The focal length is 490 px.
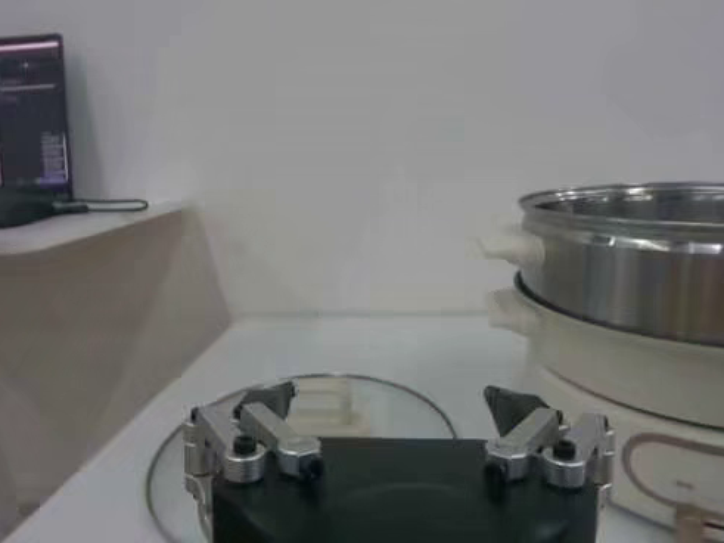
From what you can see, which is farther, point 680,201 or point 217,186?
point 217,186

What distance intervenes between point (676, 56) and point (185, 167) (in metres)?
0.75

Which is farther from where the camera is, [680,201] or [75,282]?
[75,282]

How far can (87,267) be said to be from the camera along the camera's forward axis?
0.85 metres

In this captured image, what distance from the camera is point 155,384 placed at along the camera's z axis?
2.869 ft

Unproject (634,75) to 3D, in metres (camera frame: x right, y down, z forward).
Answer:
(0.387, -0.277, 0.683)

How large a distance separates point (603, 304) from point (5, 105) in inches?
36.12

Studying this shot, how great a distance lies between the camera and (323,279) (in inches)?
31.55

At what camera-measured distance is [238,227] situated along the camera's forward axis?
804 millimetres

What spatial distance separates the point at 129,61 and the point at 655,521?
891mm

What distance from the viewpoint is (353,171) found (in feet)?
2.51

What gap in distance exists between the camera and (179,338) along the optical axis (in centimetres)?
85.1

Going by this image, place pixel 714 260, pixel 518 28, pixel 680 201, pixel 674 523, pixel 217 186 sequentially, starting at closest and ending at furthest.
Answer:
1. pixel 714 260
2. pixel 674 523
3. pixel 680 201
4. pixel 518 28
5. pixel 217 186

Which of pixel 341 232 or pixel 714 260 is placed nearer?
pixel 714 260

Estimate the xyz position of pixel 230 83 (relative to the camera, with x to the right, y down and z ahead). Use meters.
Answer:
(-0.204, -0.292, 0.764)

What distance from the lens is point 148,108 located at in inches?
31.07

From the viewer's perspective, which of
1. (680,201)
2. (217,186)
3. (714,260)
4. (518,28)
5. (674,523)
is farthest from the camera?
(217,186)

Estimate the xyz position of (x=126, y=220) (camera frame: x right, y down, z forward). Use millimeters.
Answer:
(-297, -64, 615)

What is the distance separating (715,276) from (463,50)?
0.54 metres

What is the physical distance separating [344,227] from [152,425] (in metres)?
0.40

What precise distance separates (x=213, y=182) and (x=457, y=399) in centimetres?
52.1

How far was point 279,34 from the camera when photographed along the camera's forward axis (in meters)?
0.74

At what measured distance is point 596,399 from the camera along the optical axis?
0.35 metres
